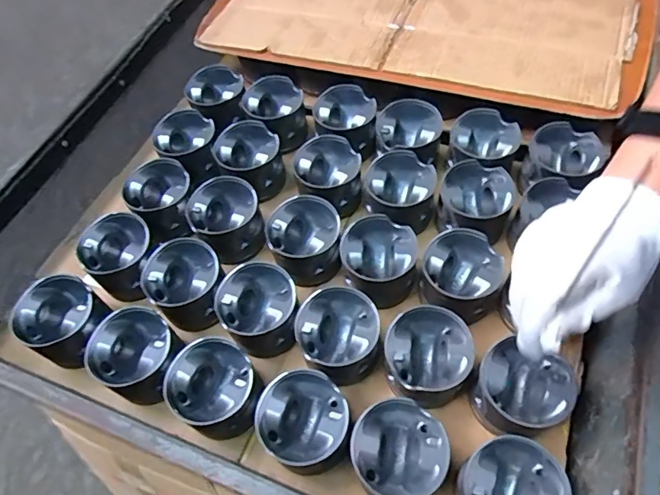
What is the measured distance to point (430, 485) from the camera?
428 mm

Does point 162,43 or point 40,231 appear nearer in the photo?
point 162,43

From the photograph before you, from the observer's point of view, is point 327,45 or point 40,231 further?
point 40,231

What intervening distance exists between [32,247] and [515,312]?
144.3cm

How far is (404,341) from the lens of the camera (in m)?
0.497

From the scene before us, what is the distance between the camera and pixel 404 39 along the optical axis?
0.718 metres

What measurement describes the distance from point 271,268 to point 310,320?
88 millimetres

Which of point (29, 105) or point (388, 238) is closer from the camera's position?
point (388, 238)

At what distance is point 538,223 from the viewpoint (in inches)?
15.18

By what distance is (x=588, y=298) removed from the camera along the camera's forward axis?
335 mm

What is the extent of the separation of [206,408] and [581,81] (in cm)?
62.0

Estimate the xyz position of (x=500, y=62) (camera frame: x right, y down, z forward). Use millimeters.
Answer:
(234, -254, 666)

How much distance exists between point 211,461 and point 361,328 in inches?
7.61

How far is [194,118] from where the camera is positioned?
2.338ft

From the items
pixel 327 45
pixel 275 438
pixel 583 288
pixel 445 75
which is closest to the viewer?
pixel 583 288

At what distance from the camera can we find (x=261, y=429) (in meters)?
0.467

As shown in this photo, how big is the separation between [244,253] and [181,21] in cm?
41.3

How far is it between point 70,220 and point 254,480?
4.427 ft

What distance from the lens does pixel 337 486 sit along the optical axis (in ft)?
1.624

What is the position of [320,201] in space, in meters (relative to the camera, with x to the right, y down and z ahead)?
(-0.012, -0.057, 0.600)

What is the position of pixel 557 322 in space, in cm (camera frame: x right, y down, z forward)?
(16.0, 5.3, 34.1)

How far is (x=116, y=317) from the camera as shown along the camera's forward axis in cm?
53.3

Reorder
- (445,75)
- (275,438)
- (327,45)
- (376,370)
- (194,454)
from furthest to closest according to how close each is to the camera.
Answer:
(327,45)
(445,75)
(376,370)
(275,438)
(194,454)
